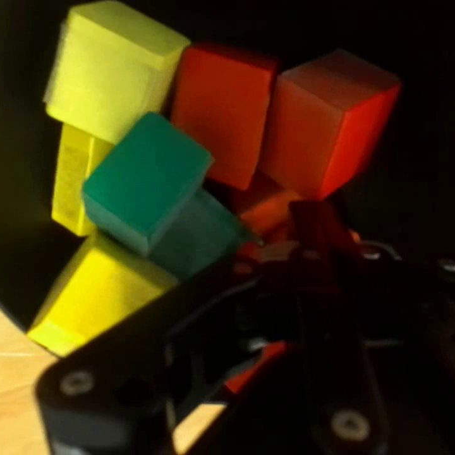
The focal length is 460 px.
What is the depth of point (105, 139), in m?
0.151
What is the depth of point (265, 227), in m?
0.172
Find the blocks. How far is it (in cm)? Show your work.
Position in the image: (224, 116)
Endpoints: (171, 105), (265, 124)
Size in the image = sqrt((265 - 171)**2 + (124 - 105)**2) = 96 px
Physical size ~ 3.3 cm
Depth = focal length * physical size / size in the image = 460 * 3.3 / 96 = 15.8 cm
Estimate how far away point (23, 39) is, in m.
0.136
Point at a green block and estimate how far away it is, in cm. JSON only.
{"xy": [145, 174], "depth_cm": 14.2}
